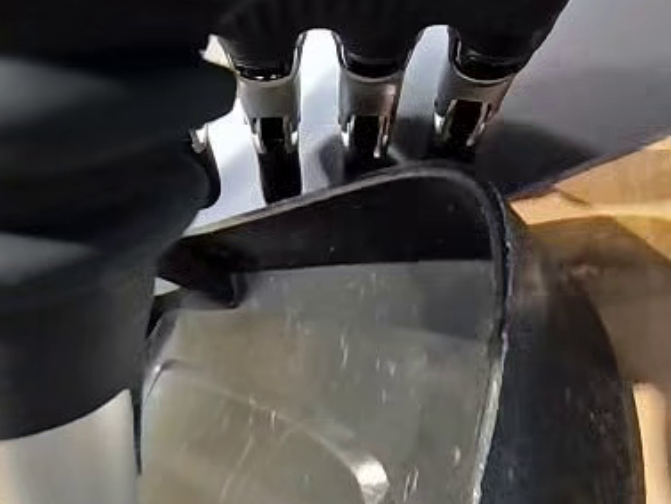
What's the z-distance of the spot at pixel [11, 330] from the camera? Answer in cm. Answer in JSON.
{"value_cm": 5.7}
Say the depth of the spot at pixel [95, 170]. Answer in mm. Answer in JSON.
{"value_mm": 55}
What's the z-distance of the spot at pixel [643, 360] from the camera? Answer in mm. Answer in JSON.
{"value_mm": 109}
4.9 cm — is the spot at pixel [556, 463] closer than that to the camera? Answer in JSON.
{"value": false}
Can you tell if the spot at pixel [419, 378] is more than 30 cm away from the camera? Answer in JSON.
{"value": false}
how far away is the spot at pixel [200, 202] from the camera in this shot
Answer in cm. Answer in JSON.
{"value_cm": 6.8}
